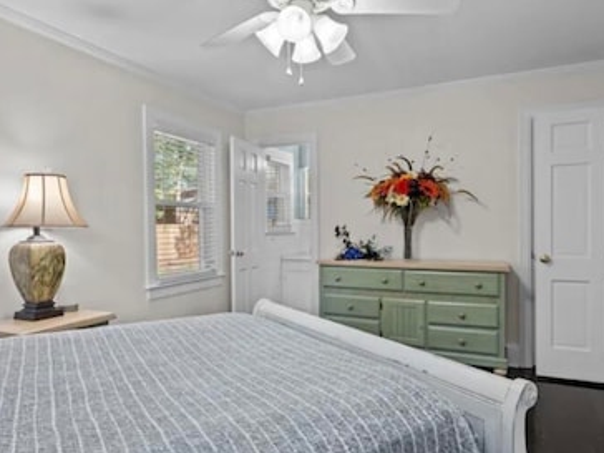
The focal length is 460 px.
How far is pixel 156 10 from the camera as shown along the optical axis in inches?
102

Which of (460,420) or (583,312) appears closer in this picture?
(460,420)

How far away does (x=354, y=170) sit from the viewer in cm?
438

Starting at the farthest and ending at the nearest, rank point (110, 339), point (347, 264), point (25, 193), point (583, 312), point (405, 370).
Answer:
point (347, 264), point (583, 312), point (25, 193), point (110, 339), point (405, 370)

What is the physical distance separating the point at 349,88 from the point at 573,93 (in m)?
1.78

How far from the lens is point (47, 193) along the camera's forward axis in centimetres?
255

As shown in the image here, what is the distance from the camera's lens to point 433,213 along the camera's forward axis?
4.03 meters

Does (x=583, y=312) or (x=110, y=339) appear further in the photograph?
(x=583, y=312)

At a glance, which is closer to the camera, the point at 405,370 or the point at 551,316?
the point at 405,370

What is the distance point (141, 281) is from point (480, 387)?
2.85m

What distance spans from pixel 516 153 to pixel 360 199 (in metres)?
1.38

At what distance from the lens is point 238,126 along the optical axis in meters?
4.76

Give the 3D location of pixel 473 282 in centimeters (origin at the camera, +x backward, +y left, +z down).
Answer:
(-346, -129, 42)

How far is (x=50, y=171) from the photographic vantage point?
9.29ft

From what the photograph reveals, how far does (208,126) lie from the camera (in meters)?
4.26

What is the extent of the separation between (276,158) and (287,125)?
1.23 ft

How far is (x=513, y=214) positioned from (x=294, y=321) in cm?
261

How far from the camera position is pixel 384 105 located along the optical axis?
13.9 ft

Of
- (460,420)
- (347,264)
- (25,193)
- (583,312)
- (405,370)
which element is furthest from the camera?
(347,264)

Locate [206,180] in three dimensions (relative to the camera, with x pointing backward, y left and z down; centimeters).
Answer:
(-425, 88, -43)

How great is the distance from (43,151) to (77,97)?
0.46 m

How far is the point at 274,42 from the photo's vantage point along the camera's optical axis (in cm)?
214

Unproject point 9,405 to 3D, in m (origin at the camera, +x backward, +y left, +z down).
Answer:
(-1.03, 0.65, 0.40)
